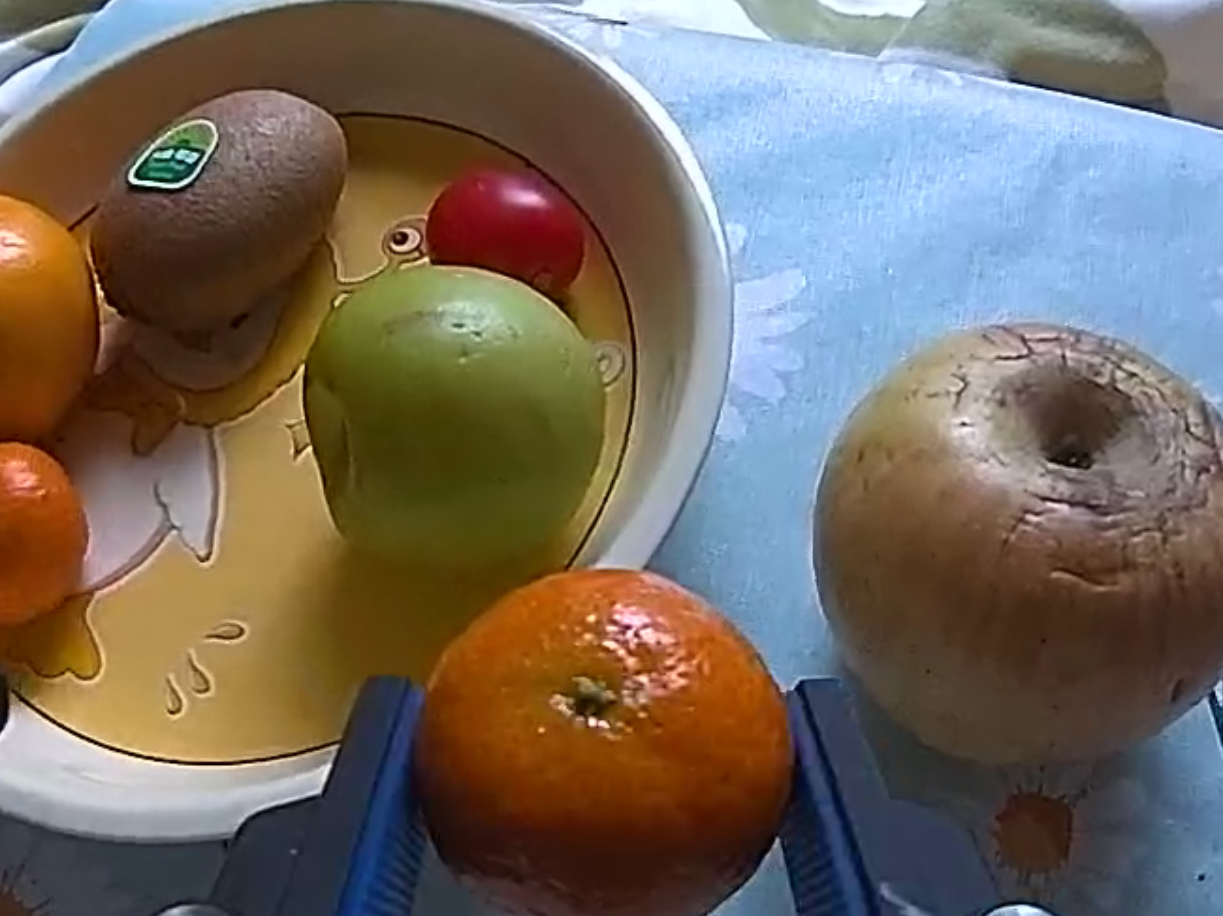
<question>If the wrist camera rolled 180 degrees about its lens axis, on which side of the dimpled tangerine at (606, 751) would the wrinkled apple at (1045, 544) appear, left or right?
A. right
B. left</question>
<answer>B.</answer>
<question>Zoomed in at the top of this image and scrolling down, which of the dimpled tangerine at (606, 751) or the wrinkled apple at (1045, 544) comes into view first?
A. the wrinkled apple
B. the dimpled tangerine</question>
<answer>A.</answer>
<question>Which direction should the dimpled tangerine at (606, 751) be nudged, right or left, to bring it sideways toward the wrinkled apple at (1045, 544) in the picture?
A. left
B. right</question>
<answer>B.</answer>
